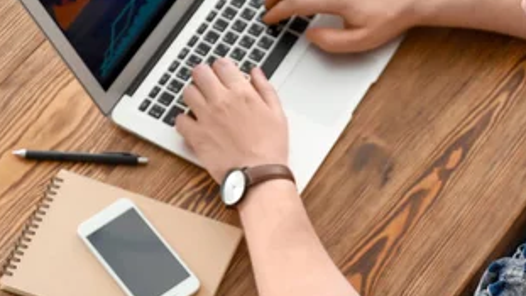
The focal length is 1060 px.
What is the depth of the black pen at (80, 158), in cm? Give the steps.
Edges: (14, 155), (148, 159)
True size across the view ≈ 16.6 cm
Size in pixels = √((148 - 14)² + (159 - 155)²) = 134 px
Distance from the camera = focal length × true size / size in pixels = 1060 × 16.6 / 134 = 131.3 cm
